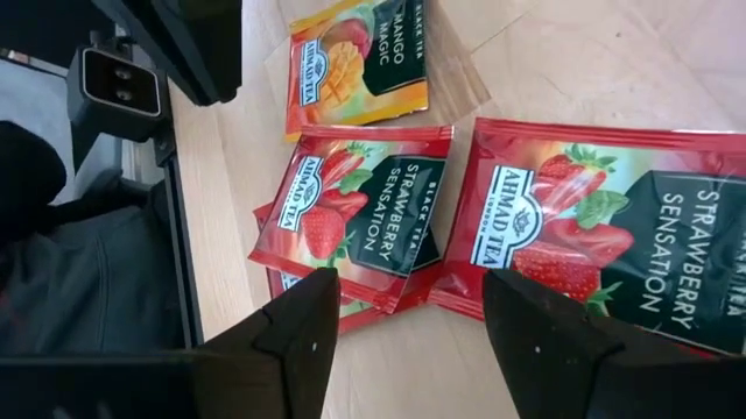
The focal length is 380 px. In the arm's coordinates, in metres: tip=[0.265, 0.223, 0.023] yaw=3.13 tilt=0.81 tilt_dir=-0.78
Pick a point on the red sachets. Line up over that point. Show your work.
Red sachets: pixel (350, 221)
Spot straight below the gripper: (445, 275)
Gap right in the image ≈ -0.033 m
Gap up in the image ≈ 0.020 m
Image right, in the arm's axes = (cos(yaw), sin(yaw)) = (cos(3.13), sin(3.13)) = (-1.000, 0.012)
Image up, in the arm's axes = (-sin(yaw), cos(yaw)) = (-0.012, -1.000)
Move = gap right × image right + gap up × image up = -0.033 × (-1.000, 0.012) + 0.020 × (-0.012, -1.000) = (0.033, -0.020) m
Target = tip + move = (0.265, 0.223) + (0.033, -0.020) = (0.298, 0.203) m
Distance to move = √(0.033² + (-0.020)²) = 0.039 m
Lined up to begin with (within 0.02 m)? 0.039 ≥ 0.02, so no
